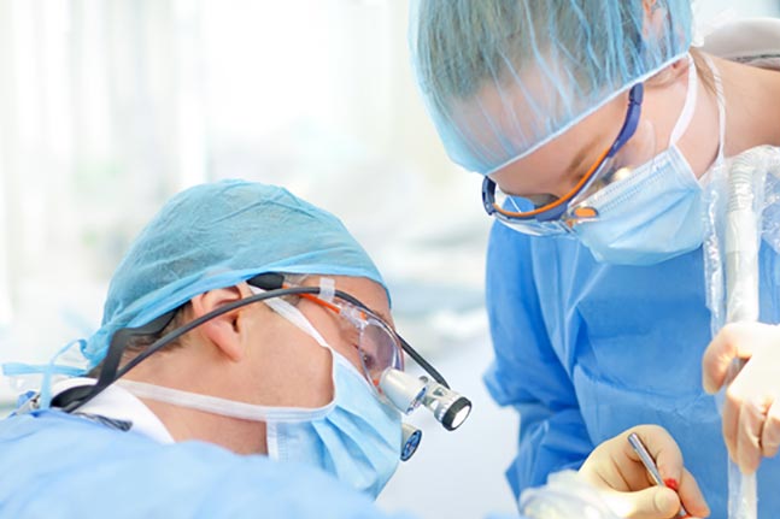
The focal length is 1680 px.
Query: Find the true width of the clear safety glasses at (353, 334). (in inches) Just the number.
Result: 5.1
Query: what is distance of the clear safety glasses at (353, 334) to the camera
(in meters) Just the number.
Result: 1.102
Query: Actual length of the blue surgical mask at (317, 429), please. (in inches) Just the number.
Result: 7.3
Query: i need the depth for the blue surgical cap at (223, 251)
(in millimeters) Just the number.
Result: 1075
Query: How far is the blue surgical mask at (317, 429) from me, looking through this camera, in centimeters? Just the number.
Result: 107.4
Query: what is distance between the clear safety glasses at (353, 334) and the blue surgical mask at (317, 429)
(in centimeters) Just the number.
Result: 7.1
